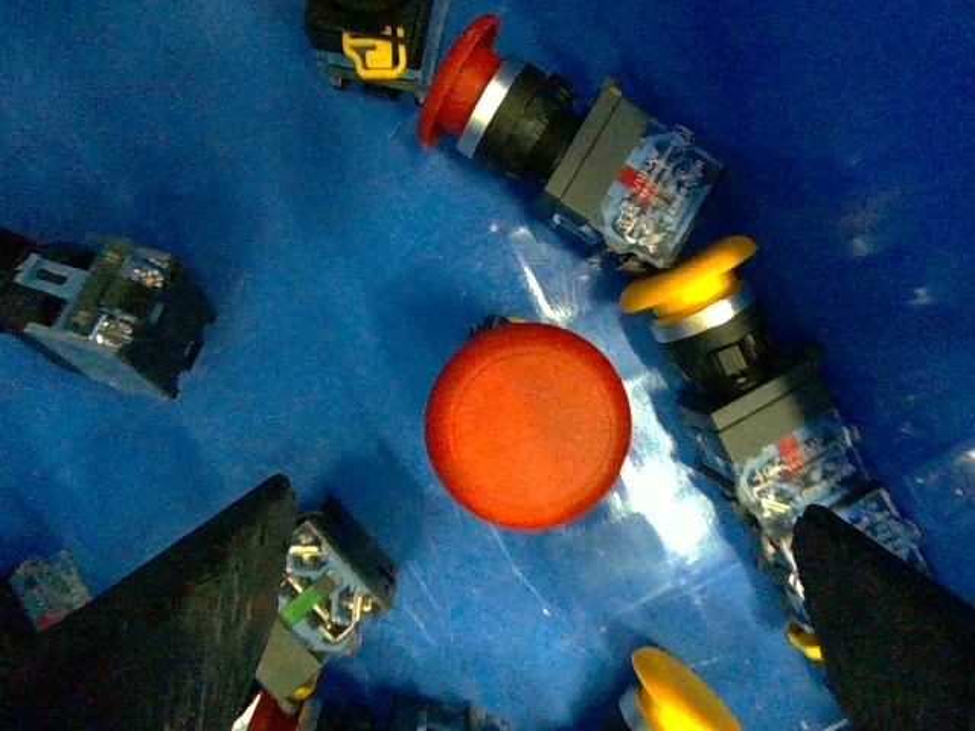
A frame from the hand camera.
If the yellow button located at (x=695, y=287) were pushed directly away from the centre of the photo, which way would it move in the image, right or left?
right
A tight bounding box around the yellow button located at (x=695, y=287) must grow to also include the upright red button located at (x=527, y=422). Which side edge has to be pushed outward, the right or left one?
left
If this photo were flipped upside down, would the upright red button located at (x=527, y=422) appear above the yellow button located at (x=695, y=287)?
yes
